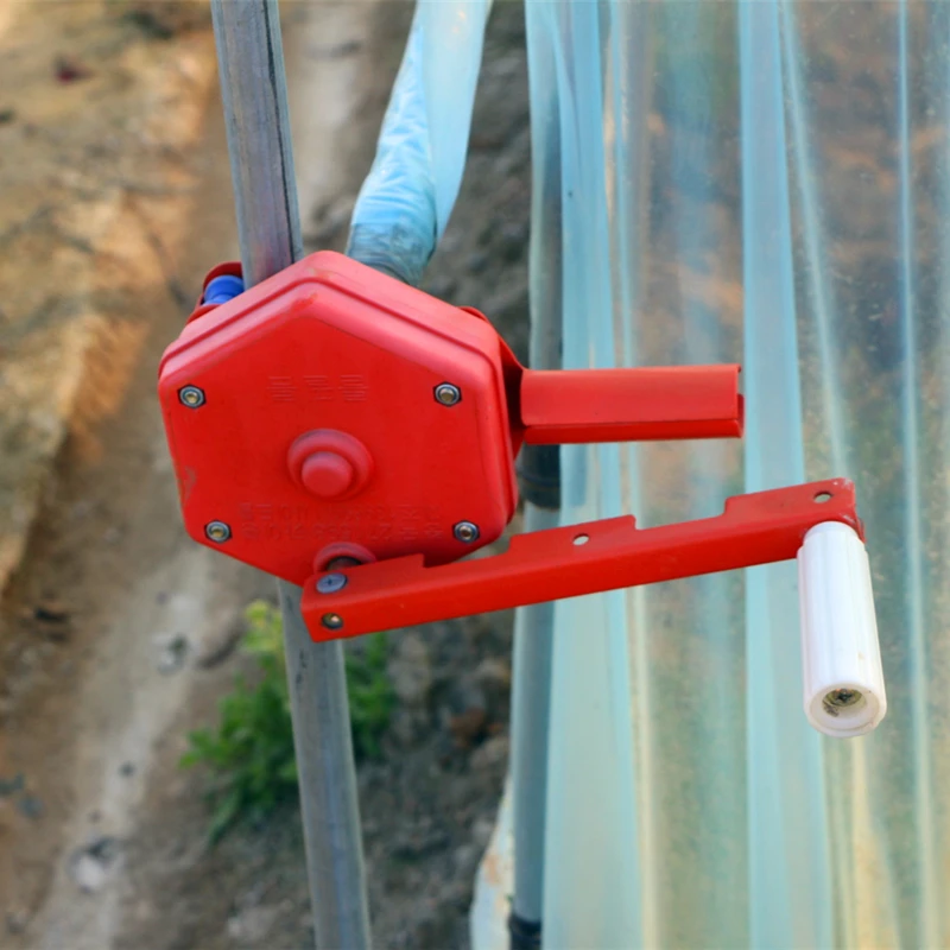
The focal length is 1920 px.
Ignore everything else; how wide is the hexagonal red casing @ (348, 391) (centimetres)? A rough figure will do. 16 cm
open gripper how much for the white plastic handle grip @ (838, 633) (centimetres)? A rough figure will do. 3 cm
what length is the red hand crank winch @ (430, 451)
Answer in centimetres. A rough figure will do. 32 cm
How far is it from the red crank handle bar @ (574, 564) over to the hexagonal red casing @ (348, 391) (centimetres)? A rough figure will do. 13 cm
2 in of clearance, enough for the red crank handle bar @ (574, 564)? yes
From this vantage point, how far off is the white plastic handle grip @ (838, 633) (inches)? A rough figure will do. 30 in
